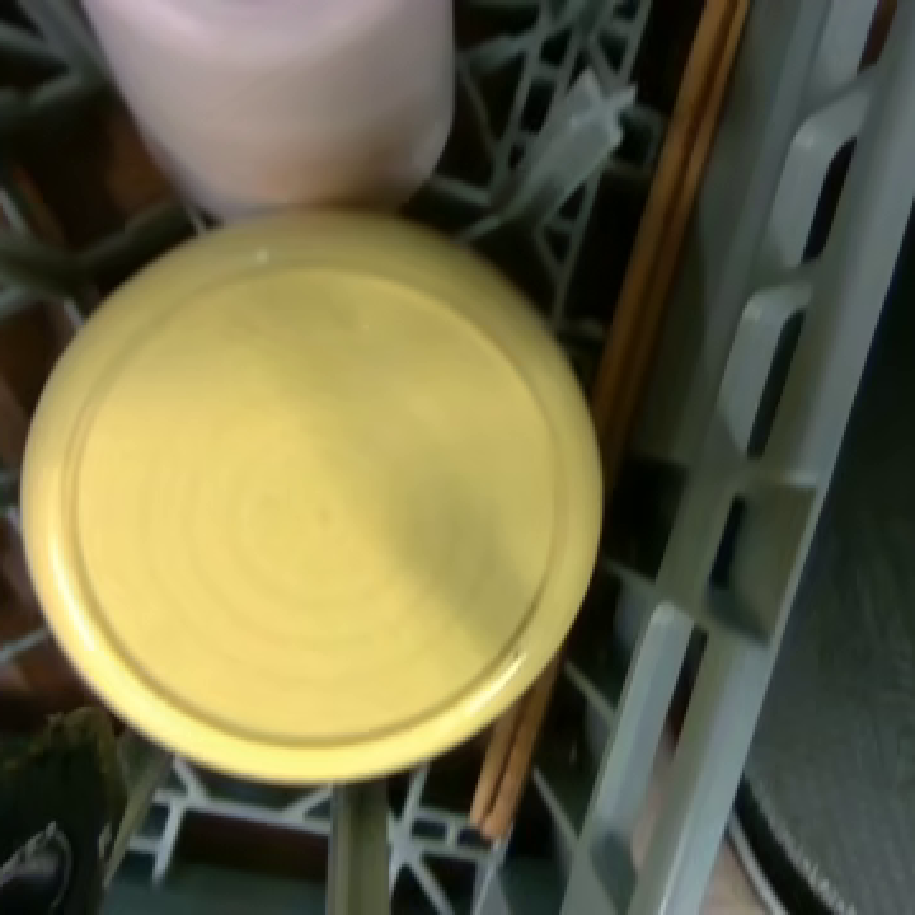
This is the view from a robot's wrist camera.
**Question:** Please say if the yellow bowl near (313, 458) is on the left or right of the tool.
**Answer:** left

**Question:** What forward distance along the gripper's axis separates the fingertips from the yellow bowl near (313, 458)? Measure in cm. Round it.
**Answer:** 5cm

